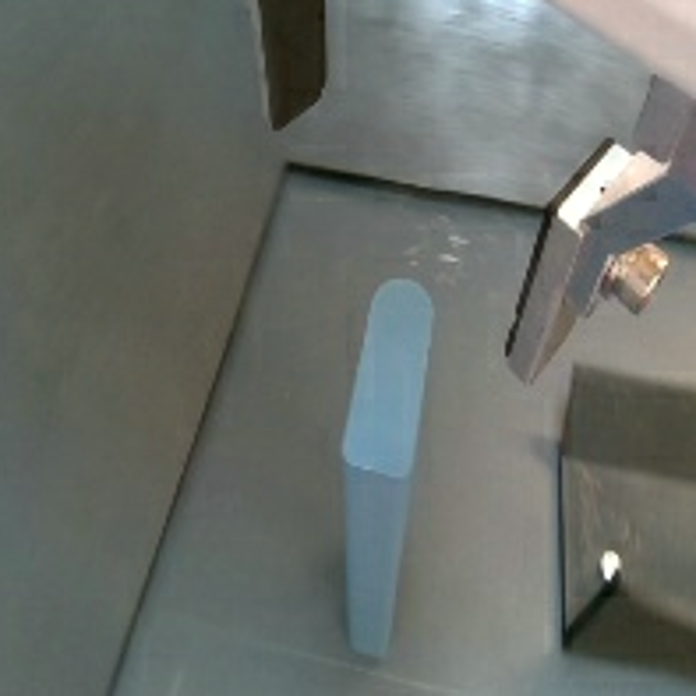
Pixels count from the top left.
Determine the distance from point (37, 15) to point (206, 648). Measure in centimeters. 26.2
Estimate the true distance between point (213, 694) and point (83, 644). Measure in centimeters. 6.2
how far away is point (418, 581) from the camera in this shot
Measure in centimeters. 28.8
